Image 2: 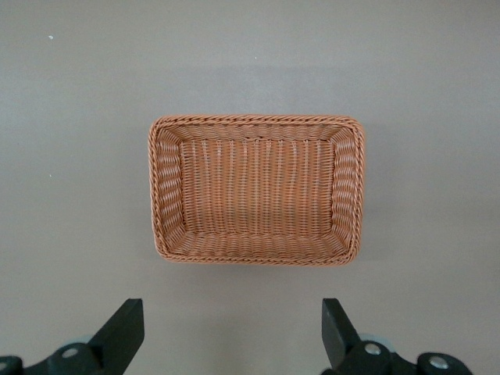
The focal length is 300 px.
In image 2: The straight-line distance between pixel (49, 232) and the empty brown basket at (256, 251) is 406 mm.
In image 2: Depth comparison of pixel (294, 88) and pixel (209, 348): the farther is pixel (209, 348).
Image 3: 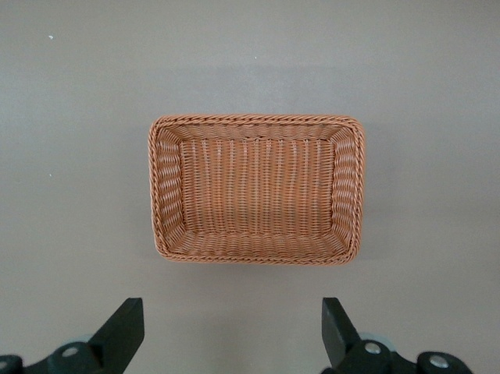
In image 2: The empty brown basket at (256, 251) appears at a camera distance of 537 mm.
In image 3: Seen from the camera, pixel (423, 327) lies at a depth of 580 mm.
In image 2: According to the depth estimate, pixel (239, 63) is 519 mm from the camera.
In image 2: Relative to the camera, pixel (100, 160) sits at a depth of 557 mm.
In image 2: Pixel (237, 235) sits 566 mm from the camera.
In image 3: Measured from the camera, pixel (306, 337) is 593 mm away.
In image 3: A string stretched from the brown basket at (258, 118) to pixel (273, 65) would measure 113 mm.
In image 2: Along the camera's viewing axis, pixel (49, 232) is 585 mm out.
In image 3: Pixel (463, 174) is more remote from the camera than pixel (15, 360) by 433 mm.
